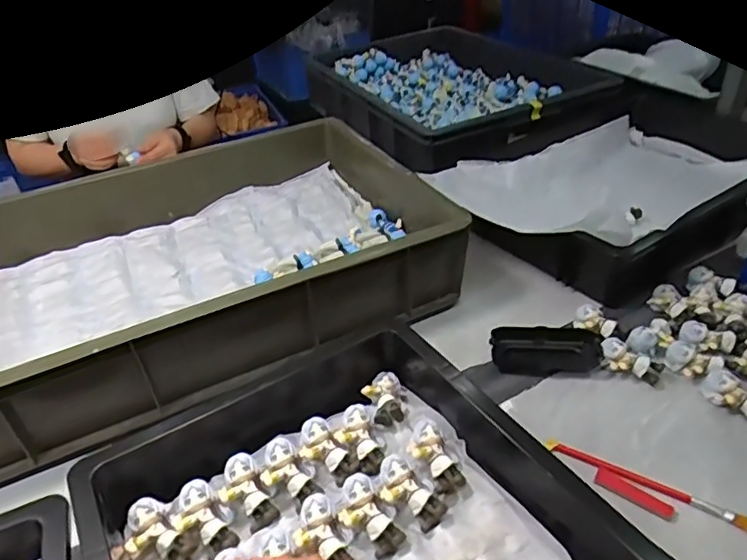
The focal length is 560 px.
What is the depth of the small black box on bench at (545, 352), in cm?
60.0
